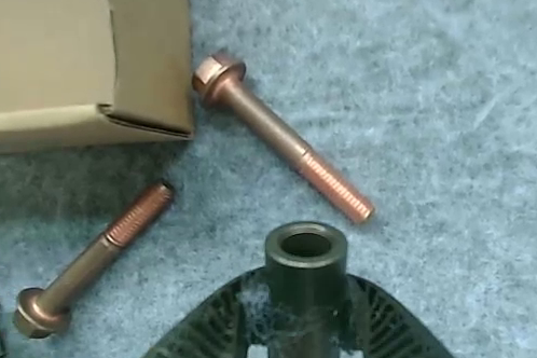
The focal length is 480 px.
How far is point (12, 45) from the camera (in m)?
0.186
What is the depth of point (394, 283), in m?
0.164
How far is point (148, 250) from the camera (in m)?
0.181
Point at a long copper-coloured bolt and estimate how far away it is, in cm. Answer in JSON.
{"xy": [218, 76], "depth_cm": 15.8}
